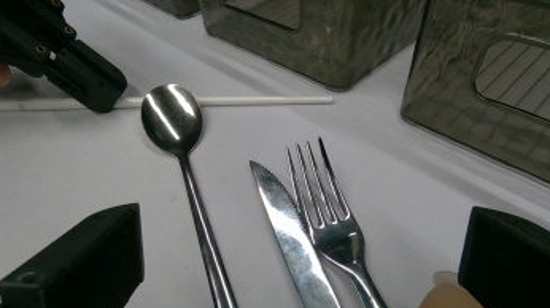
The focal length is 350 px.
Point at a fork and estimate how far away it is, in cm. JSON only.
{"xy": [334, 231], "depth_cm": 15.7}
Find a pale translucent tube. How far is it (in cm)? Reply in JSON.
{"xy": [48, 103], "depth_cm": 24.4}
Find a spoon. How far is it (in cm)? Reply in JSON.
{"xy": [170, 107], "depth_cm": 20.8}
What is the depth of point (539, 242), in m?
0.07
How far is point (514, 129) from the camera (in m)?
0.16
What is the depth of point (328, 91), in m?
0.23
